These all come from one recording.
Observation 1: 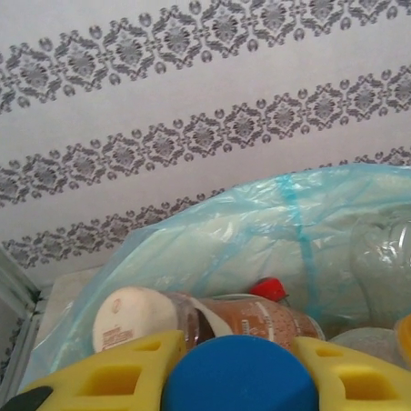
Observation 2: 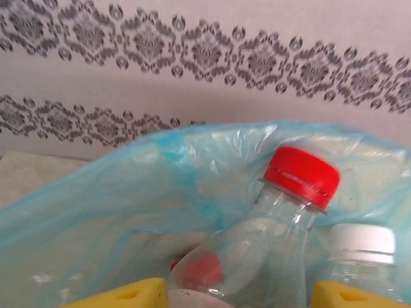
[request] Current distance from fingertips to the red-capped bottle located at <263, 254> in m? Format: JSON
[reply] {"estimate_m": 0.045}
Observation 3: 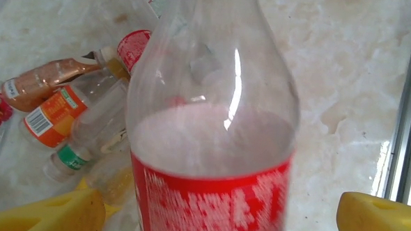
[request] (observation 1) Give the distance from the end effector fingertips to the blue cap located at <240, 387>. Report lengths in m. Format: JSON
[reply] {"estimate_m": 0.029}
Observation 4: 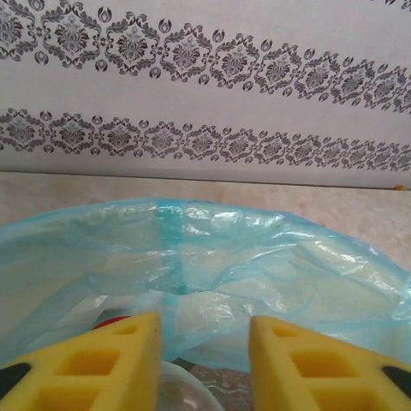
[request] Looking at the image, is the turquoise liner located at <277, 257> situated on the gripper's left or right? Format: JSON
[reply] {"estimate": "right"}
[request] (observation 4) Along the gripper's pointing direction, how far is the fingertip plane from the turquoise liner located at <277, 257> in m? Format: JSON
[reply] {"estimate_m": 0.073}
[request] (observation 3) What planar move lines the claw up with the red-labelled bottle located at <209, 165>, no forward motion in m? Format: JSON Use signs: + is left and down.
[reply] {"left_m": 0.003, "down_m": -0.024}
